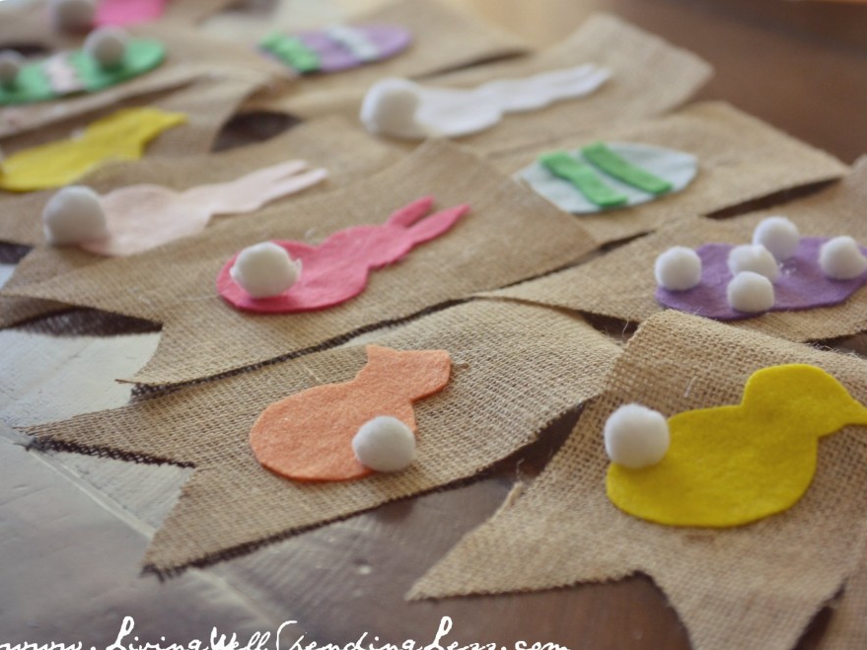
Estimate the true distance between the felt shape at pixel (x=742, y=452) and the pink felt scrap at pixel (x=345, y=259). Answer in cm. A rough figure will do. Don't use digits.
Answer: nineteen centimetres
Which one is less deep in the scene, the white pom pom at pixel (x=636, y=436) or the pink felt scrap at pixel (x=345, y=259)?
Answer: the white pom pom
Need the camera-distance difference: the bunny tail pom pom at pixel (x=265, y=269) minus the felt shape at pixel (x=742, y=452). Answer in cm. A rough figure will do. Don't use digits.
Answer: eight centimetres
Which object lies further away from the lens, the spot at pixel (x=283, y=457) or the spot at pixel (x=262, y=81)?
Answer: the spot at pixel (x=262, y=81)
In this picture, how far from the camera is the spot at pixel (x=585, y=283) in cm? A rough figure will do. Don't use digits.
Answer: sixty-two centimetres
If I'm looking through this camera, how far away is the spot at pixel (x=774, y=317) in cm? A rough figure will do. Don't use digits.
Answer: sixty centimetres
Can you estimate how far the bunny tail pom pom at pixel (x=265, y=269) is from the white pom pom at pixel (x=636, y=436) in cm? A rough figure will do. Don't use digits.
Answer: seventeen centimetres
Please determine how far apart the spot at pixel (x=283, y=457) and the spot at pixel (x=262, y=81) are. Answer in cm. A rough figure will do. Don't use digits.
Answer: twenty-nine centimetres
